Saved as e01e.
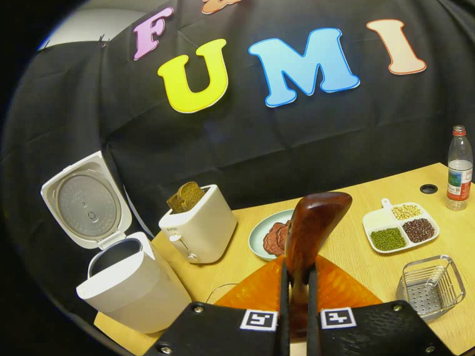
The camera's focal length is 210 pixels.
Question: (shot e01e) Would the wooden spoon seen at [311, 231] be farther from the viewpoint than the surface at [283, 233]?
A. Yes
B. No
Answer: B.

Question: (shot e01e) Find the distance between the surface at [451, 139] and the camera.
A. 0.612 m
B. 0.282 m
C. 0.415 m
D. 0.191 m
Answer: C.

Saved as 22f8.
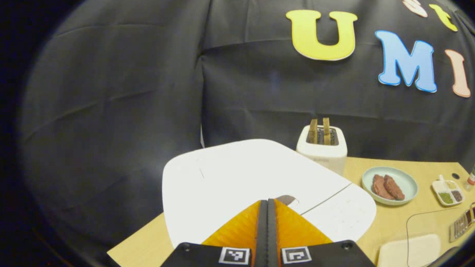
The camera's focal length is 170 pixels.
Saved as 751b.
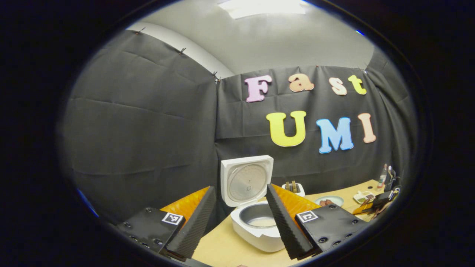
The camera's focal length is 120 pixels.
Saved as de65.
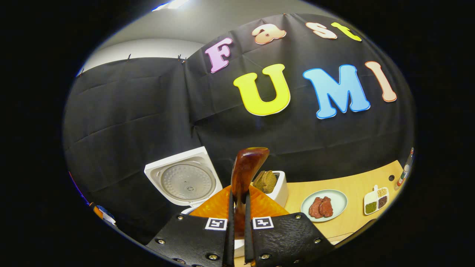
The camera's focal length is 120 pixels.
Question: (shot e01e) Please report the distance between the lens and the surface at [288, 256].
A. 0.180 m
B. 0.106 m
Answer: B.

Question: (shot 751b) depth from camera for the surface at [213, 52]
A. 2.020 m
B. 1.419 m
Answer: A.

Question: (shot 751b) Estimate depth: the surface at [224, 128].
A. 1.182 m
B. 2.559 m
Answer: A.

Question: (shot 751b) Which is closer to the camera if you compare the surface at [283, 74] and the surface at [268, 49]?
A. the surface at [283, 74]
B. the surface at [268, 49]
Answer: A.

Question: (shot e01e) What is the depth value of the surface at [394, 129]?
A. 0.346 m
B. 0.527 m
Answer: B.

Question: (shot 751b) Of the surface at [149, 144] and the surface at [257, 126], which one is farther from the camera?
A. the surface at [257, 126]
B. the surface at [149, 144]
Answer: A.

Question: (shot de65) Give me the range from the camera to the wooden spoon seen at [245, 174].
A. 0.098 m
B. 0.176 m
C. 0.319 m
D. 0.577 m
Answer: A.

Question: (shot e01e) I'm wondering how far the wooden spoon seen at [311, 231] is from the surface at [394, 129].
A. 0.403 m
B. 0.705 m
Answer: B.

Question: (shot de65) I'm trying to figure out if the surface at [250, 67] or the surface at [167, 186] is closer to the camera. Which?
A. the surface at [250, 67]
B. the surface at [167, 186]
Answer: B.

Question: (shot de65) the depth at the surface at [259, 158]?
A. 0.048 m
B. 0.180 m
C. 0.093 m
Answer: C.

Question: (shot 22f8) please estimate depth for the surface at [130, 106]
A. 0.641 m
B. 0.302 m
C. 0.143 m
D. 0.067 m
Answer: A.

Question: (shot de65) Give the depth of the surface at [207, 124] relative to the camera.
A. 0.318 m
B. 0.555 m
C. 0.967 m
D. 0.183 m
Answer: C.

